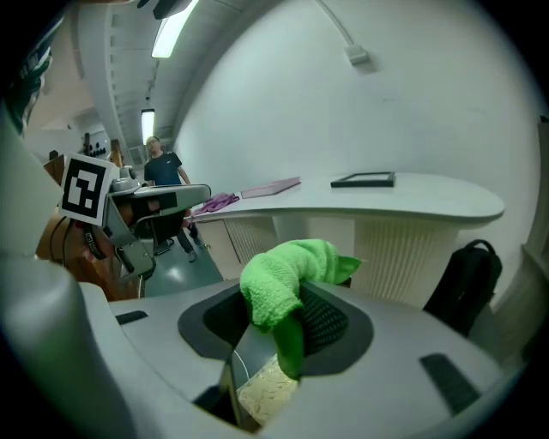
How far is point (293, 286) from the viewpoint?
0.301ft

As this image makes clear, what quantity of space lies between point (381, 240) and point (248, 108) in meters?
1.099

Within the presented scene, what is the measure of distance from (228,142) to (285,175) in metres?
0.687

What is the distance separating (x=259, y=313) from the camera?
7.6 centimetres

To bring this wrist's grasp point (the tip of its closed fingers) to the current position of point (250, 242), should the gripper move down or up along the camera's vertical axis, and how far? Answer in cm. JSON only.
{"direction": "down", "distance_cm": 5.3}

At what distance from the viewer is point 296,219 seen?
2.944 feet

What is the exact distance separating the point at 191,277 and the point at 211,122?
67.13 inches

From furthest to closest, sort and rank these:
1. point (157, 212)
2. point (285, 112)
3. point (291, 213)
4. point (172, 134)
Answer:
point (172, 134), point (285, 112), point (291, 213), point (157, 212)

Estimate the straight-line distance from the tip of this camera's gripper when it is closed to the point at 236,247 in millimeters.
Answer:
478

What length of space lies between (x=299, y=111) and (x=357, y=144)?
1.175 feet

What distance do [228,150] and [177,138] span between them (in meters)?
1.962

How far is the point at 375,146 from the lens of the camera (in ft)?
1.443

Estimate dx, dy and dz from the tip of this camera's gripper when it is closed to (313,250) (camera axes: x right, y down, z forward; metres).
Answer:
(0.042, -0.024, 0.007)

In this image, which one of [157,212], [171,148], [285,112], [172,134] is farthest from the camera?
[171,148]

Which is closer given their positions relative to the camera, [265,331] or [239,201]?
[265,331]

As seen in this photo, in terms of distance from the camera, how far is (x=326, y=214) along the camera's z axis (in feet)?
0.694

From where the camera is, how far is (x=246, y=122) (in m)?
0.838

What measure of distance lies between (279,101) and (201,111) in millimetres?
1204

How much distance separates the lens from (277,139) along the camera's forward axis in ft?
2.453

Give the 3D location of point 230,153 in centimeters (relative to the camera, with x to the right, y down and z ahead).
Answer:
(-41.5, -60.8, 109.6)

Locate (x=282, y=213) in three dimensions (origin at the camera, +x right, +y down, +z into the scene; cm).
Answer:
(1.6, -1.0, 27.2)

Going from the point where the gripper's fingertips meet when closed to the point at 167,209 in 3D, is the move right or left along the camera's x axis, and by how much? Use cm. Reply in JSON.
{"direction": "left", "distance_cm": 11.0}

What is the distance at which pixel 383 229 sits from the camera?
0.743 ft

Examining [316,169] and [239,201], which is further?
[316,169]

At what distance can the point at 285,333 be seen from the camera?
7.2cm

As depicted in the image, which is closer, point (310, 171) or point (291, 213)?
point (291, 213)

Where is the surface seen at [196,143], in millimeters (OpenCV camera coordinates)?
(-1104, -1048, 1504)
